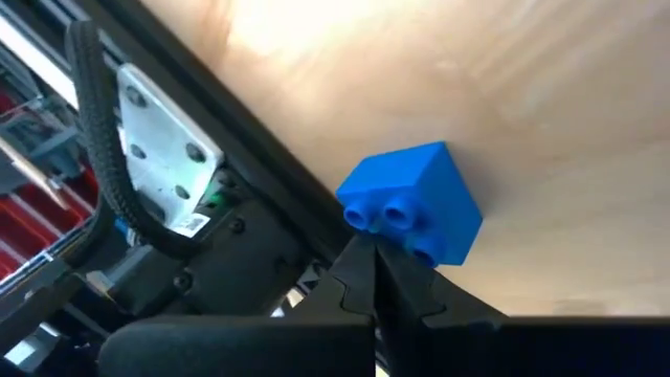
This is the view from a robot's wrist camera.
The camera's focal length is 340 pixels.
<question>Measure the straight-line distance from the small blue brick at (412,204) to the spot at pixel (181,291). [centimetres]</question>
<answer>7.9 centimetres</answer>
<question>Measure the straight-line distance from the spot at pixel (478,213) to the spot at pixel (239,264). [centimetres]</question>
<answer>8.2 centimetres</answer>
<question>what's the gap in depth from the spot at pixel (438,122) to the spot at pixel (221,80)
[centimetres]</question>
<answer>3.9 centimetres</answer>
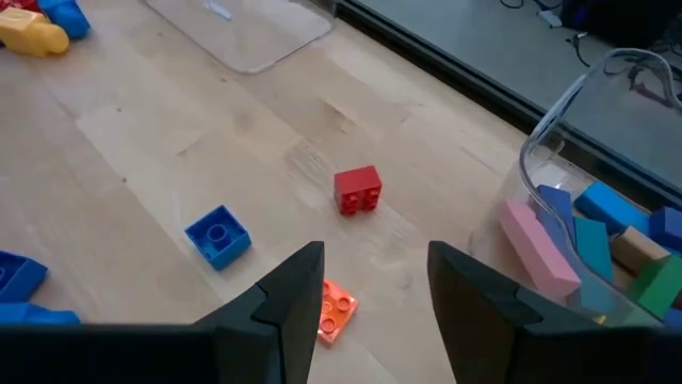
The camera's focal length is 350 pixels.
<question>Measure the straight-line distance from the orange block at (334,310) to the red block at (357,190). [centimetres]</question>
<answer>8.6 centimetres</answer>
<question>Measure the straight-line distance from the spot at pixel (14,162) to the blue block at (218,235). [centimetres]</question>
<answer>20.2 centimetres</answer>
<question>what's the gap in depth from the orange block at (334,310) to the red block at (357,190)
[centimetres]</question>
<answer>3.5 centimetres</answer>
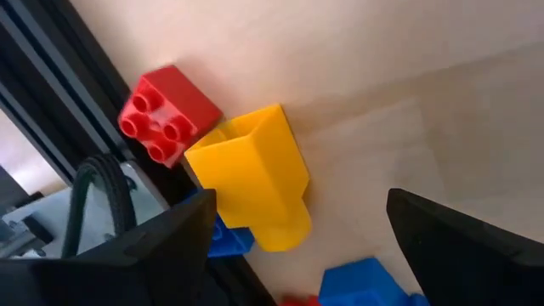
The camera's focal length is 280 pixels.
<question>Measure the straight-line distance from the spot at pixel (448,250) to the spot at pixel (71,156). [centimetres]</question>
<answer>18.3 centimetres</answer>
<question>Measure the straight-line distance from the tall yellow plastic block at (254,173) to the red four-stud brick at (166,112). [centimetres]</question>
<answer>4.5 centimetres</answer>
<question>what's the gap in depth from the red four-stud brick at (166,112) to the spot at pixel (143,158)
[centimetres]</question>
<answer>2.4 centimetres</answer>
